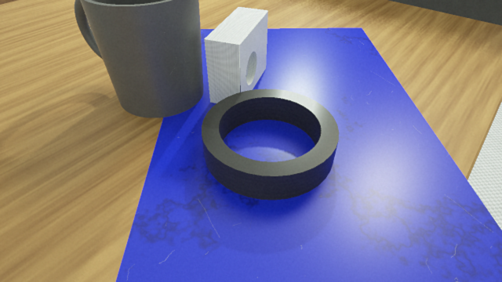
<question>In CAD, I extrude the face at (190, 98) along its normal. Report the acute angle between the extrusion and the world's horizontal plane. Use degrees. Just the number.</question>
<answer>3</answer>
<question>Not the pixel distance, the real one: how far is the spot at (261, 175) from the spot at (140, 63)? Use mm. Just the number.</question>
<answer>130</answer>
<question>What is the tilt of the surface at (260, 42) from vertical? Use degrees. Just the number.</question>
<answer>0</answer>
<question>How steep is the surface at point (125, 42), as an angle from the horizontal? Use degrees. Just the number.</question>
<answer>88</answer>
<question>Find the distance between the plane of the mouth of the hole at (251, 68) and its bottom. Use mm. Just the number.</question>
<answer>8</answer>
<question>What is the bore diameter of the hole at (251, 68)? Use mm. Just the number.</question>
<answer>31</answer>
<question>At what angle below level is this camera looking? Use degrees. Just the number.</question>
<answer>42</answer>
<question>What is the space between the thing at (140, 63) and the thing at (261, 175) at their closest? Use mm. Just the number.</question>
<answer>37</answer>
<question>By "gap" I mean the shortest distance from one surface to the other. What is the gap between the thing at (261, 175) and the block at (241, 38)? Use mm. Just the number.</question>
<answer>9</answer>
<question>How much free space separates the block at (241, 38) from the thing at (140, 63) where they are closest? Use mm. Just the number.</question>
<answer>7</answer>
